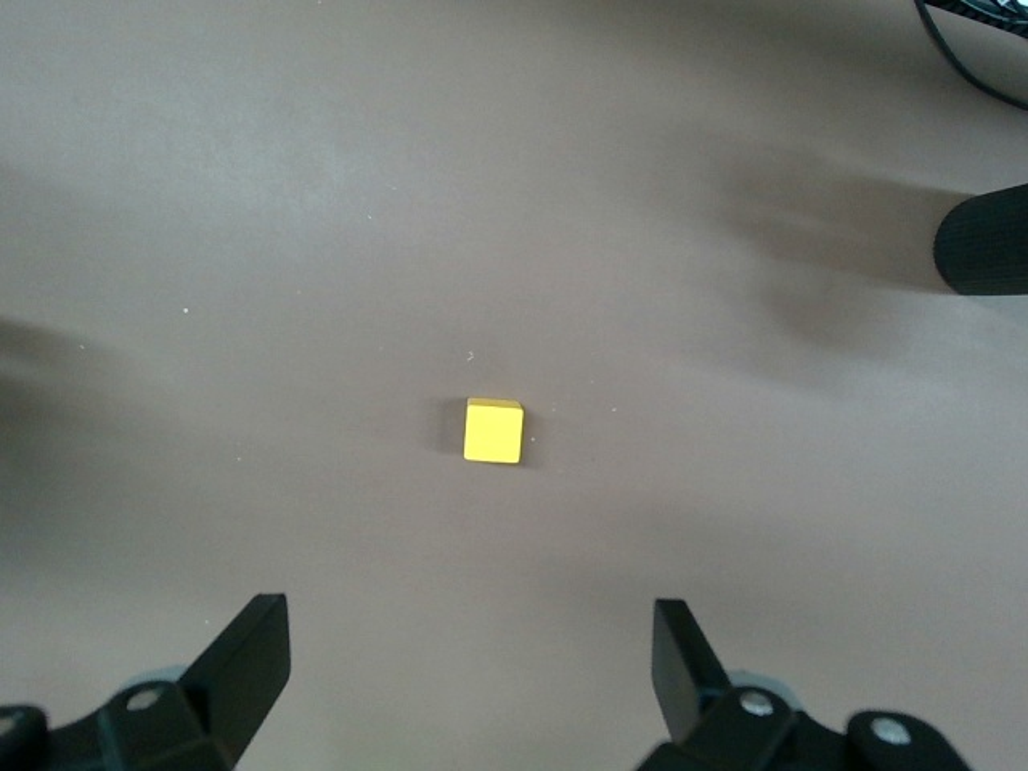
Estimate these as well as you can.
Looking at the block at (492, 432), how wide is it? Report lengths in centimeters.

5.4 centimeters

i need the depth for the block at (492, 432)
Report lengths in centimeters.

55.0 centimeters

